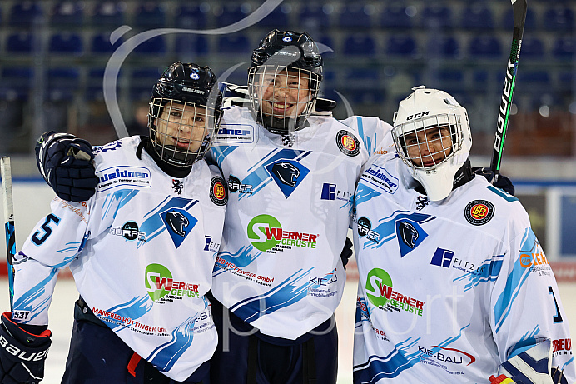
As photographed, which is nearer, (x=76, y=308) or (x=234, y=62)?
(x=76, y=308)

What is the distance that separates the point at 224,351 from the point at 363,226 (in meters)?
0.65

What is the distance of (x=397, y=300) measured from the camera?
13.0 feet

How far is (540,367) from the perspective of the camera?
346 centimetres

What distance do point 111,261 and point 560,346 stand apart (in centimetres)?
136

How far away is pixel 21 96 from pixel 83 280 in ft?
28.5

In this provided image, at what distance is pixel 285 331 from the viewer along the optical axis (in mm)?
4305

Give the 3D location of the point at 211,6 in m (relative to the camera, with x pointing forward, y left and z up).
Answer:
(16.03, 0.96, 2.32)

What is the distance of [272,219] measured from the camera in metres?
4.33

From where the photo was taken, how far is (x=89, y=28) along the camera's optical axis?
1523 cm

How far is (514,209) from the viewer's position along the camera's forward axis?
148 inches

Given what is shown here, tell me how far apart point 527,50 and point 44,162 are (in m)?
13.2

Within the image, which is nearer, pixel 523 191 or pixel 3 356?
pixel 3 356

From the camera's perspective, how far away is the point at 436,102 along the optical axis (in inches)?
153

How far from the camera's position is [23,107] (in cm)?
1195

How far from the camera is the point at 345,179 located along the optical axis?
14.5 ft

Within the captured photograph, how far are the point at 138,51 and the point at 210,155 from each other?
9642 millimetres

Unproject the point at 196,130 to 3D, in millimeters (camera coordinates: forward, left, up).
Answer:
(3943, 280, 190)

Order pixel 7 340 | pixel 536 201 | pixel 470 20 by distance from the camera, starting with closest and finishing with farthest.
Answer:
pixel 7 340, pixel 536 201, pixel 470 20

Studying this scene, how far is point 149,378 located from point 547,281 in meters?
1.27

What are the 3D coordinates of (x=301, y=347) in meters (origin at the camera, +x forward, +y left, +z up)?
(4.41, -0.05, -0.54)

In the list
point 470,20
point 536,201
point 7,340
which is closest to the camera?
point 7,340

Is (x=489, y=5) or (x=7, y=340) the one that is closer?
(x=7, y=340)
